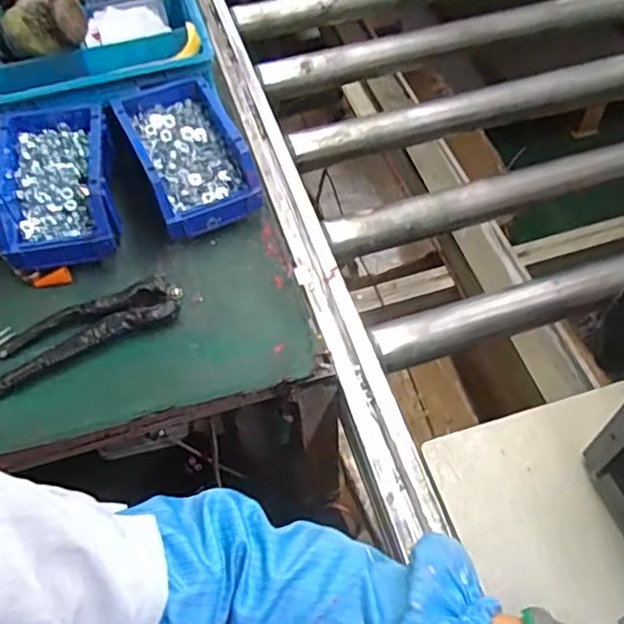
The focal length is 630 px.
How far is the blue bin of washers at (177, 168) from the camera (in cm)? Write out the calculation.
Edge pixels: (159, 84), (225, 227)
Physical span ≈ 16.2 cm
Span in the image = √((225 − 159)² + (227 − 84)²) = 157 px
Distance from the camera = focal length × physical span / span in the image = 630 × 16.2 / 157 = 65.0 cm
